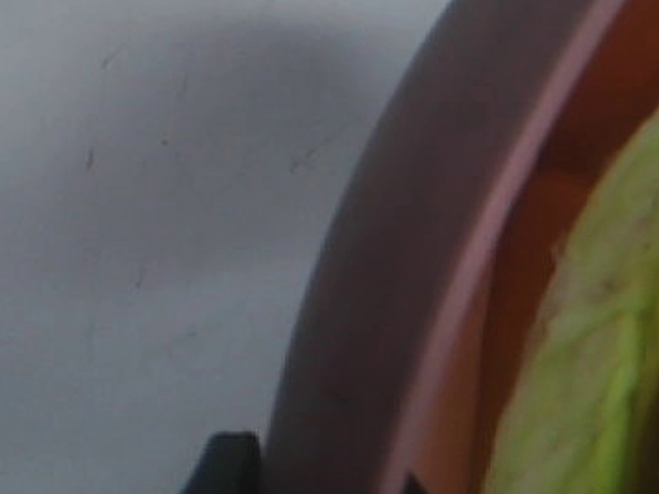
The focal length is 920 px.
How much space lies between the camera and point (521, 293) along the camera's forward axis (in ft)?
0.360

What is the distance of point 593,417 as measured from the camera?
11.3 cm

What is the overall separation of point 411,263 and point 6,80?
7.64 inches

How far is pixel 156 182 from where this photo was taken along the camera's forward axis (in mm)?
285

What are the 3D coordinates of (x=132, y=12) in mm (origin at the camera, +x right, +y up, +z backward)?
(-56, 67, -264)

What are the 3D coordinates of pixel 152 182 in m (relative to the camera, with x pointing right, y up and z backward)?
(-0.055, 0.020, -0.284)

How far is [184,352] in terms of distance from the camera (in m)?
0.311

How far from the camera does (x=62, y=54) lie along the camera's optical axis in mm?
252

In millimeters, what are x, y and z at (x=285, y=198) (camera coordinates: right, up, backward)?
(-15, 17, -325)

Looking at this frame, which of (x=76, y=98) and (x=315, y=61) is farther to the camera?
(x=315, y=61)

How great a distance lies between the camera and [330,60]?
321 millimetres

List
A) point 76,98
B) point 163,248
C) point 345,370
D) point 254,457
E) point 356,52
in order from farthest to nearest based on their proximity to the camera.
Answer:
point 356,52 → point 163,248 → point 76,98 → point 254,457 → point 345,370

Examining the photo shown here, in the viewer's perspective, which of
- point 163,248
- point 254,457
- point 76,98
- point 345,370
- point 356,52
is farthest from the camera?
point 356,52

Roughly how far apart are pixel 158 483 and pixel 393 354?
260mm

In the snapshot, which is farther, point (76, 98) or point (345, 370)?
point (76, 98)

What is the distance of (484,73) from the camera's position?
0.082 meters

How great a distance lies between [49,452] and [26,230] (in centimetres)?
7.3

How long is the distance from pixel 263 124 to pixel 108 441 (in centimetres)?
11.6

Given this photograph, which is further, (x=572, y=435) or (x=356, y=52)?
(x=356, y=52)

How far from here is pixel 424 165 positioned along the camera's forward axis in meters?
0.082

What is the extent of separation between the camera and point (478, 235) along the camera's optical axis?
0.249ft

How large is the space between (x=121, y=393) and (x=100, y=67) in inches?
4.13

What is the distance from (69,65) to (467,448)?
7.20 inches
